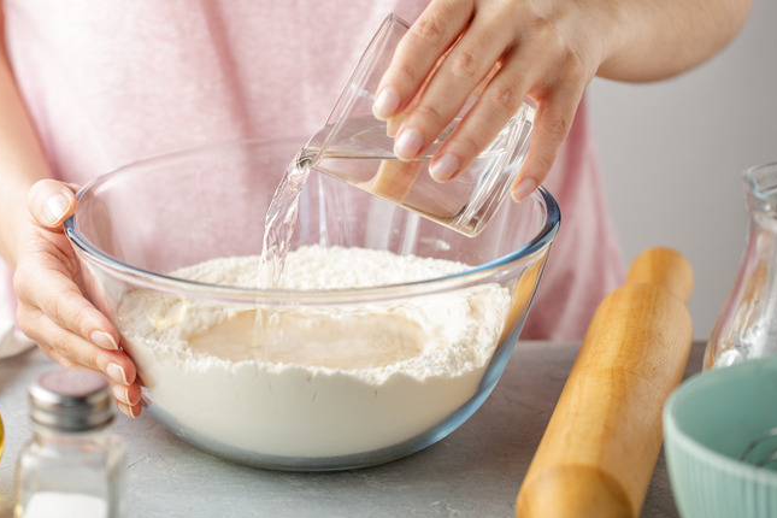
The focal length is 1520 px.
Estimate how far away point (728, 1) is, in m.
1.081
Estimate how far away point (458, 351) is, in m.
0.803
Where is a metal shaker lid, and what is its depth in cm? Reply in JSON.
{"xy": [71, 400], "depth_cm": 64.9}
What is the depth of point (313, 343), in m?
0.810
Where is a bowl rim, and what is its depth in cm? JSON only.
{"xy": [305, 295], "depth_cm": 74.0}
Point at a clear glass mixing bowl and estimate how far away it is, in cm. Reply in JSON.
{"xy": [315, 330], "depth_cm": 80.9}
